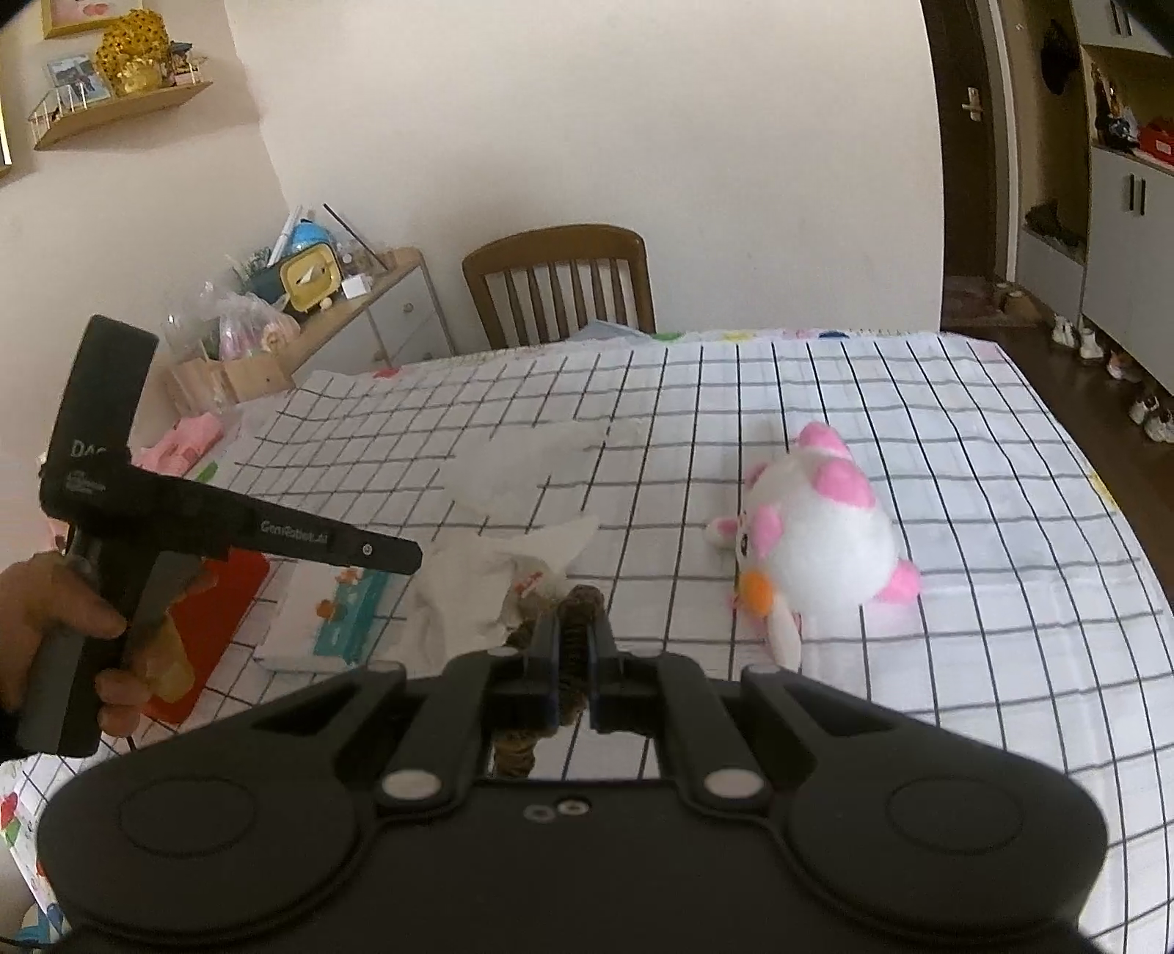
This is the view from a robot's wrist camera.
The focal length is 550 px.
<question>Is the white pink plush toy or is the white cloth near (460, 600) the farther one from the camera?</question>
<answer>The white cloth.</answer>
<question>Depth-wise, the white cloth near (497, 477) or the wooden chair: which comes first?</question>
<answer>The white cloth.</answer>
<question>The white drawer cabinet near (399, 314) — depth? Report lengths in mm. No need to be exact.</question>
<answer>1155 mm.</answer>
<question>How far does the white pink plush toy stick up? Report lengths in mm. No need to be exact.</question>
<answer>95 mm.</answer>
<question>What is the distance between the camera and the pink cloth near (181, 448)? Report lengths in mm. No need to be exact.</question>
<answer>690 mm.</answer>
